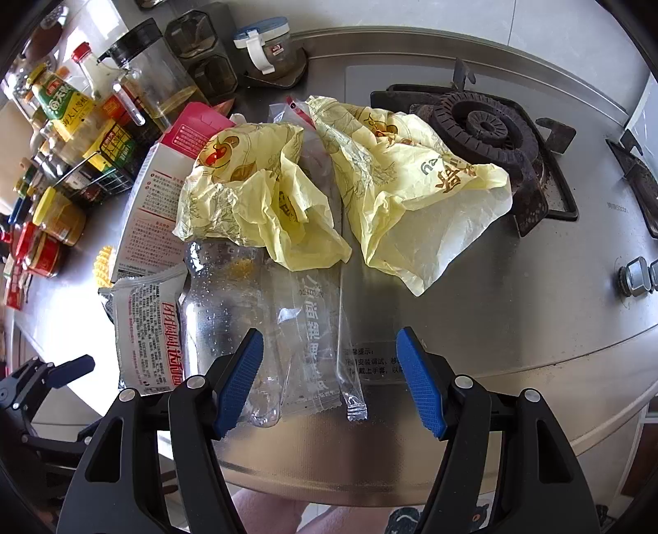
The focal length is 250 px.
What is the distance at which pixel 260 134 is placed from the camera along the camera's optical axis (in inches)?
6.06

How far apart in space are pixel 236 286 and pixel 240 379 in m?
0.069

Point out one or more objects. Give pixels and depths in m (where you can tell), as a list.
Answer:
- crushed clear bottle (217, 304)
- black stove burner (485, 123): 0.188 m
- clear plastic sleeve (312, 341)

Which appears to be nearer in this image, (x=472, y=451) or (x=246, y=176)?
(x=472, y=451)

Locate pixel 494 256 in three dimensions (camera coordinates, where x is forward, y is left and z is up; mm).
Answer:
(161, -125, 10)

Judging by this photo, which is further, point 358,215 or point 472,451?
point 358,215

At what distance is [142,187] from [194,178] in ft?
0.162

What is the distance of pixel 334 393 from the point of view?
12.8 cm

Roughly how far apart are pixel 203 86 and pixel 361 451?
49.8 cm

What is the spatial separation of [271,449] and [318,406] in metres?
0.072

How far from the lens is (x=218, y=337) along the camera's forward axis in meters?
0.128

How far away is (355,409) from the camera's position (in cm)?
12.1

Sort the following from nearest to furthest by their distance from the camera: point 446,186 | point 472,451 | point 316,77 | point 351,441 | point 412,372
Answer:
point 472,451, point 412,372, point 446,186, point 351,441, point 316,77

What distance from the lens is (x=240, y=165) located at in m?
0.146

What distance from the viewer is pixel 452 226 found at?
145 mm

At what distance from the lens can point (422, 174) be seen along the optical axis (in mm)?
131

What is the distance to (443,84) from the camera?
243mm

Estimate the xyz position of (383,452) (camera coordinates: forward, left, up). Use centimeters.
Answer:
(13.6, -3.8, -12.4)
